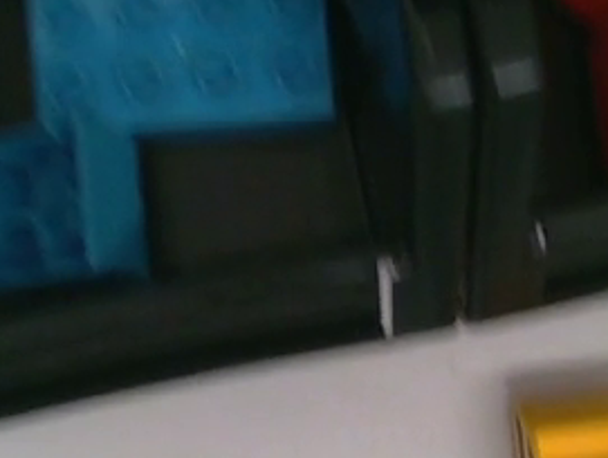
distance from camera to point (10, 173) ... 0.194 metres
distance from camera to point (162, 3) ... 0.197 metres
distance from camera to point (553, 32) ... 0.215 metres
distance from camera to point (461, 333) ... 0.214 metres
